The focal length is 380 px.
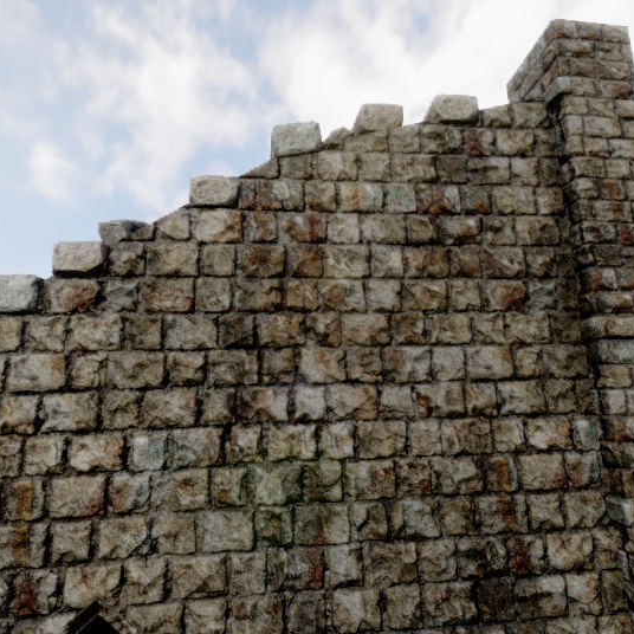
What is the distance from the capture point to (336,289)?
202 inches

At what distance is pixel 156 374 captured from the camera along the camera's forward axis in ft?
15.3

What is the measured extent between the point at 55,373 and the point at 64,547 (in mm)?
1953

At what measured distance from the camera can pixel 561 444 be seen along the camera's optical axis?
16.4ft

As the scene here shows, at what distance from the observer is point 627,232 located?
5.36 metres

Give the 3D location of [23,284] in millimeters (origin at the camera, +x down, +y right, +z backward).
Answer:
(-398, -3597, -4650)

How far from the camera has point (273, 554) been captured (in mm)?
4412

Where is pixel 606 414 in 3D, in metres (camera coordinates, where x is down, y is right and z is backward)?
(1.28, 3.79, -4.93)

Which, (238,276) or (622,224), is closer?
(238,276)

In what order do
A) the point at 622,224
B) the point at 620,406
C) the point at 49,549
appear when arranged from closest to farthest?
the point at 49,549
the point at 620,406
the point at 622,224

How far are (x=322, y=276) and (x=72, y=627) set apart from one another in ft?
16.1

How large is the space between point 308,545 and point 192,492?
1.51m

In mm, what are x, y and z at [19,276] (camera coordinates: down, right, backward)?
(-501, -3656, -4671)

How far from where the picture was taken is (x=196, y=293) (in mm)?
4916

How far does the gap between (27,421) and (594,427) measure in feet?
23.5

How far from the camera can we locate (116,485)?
439cm

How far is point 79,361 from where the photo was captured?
460cm

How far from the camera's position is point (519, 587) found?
456cm

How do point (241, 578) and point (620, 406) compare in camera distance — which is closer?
point (241, 578)

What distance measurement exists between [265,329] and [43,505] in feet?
10.5

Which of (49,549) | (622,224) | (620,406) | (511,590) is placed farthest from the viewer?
(622,224)

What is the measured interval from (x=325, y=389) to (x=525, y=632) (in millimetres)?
3709

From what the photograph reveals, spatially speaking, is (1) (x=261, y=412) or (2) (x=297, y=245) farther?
(2) (x=297, y=245)
